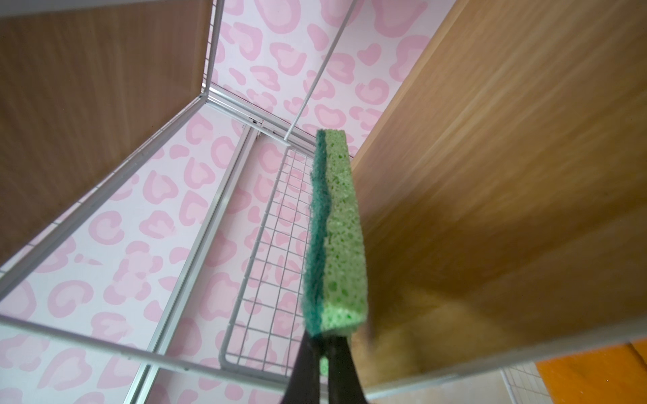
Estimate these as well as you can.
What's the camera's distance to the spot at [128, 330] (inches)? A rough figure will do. 16 in
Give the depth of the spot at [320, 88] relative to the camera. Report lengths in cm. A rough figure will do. 43 cm
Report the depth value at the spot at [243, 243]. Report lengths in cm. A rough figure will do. 50 cm
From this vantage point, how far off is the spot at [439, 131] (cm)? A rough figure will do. 13 cm
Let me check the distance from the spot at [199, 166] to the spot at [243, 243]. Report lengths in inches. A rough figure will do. 7 in
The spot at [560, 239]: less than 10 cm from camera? yep
